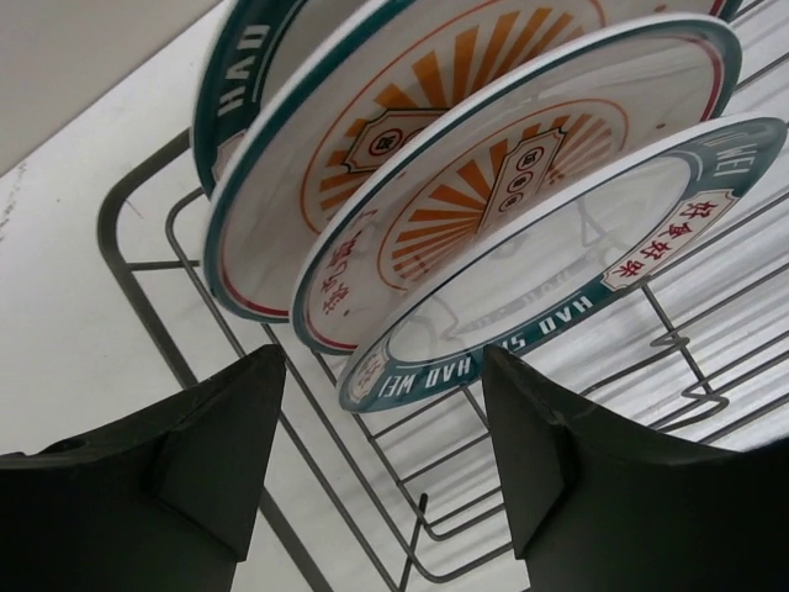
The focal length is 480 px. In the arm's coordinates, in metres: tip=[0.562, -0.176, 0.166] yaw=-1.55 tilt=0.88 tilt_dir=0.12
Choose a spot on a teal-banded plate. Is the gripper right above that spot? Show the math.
Teal-banded plate: at (439, 344)
Where the gripper would land: (414, 325)
Offset right in the image ≈ 0.016 m
Offset up in the image ≈ -0.005 m
Image right, in the arm's axes = (cos(yaw), sin(yaw)) = (cos(-1.55), sin(-1.55)) = (0.021, -1.000)
Image up, in the arm's axes = (-sin(yaw), cos(yaw)) = (1.000, 0.021)
Move = offset right * image right + offset up * image up = 0.016 * (0.021, -1.000) + (-0.005) * (1.000, 0.021) = (-0.005, -0.016) m
New position = tip + move = (0.562, -0.176) + (-0.005, -0.016) = (0.557, -0.192) m
Distance to move = sqrt((-0.005)^2 + (-0.016)^2) = 0.017 m
Lined up (within 0.02 m)? 0.017 < 0.02, so yes
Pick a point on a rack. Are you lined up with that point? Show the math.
Rack: at (699, 412)
Where the gripper would land: (414, 325)
Offset right in the image ≈ 0.164 m
Offset up in the image ≈ -0.049 m
Image right, in the arm's axes = (cos(yaw), sin(yaw)) = (cos(-1.55), sin(-1.55)) = (0.021, -1.000)
Image up, in the arm's axes = (-sin(yaw), cos(yaw)) = (1.000, 0.021)
Move = offset right * image right + offset up * image up = 0.164 * (0.021, -1.000) + (-0.049) * (1.000, 0.021) = (-0.046, -0.165) m
New position = tip + move = (0.562, -0.176) + (-0.046, -0.165) = (0.516, -0.341) m
Distance to move = sqrt((-0.046)^2 + (-0.165)^2) = 0.171 m
Lined up (within 0.02 m)? 0.171 >= 0.02, so no
